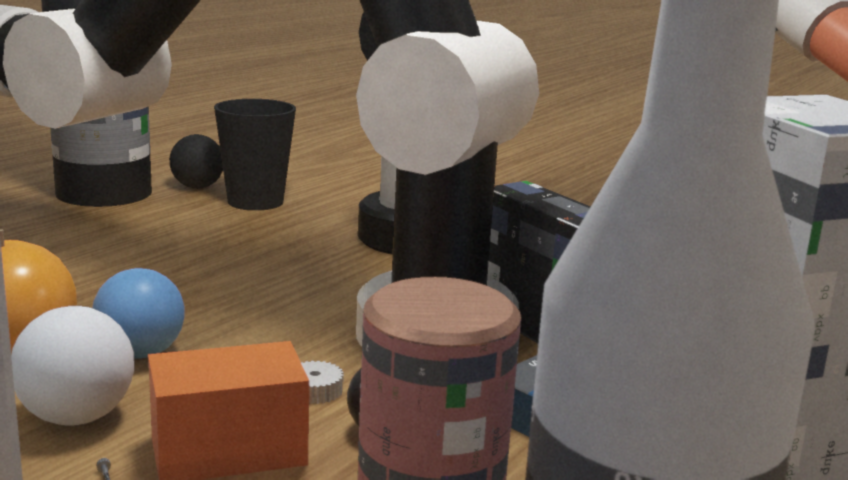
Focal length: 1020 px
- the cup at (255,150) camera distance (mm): 916
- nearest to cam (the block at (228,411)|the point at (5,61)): block at (228,411)
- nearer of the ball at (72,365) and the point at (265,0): ball at (72,365)
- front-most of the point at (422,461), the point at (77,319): point at (422,461)
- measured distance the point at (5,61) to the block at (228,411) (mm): 387
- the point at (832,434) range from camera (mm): 471
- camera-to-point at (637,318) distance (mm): 263
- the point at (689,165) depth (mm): 262
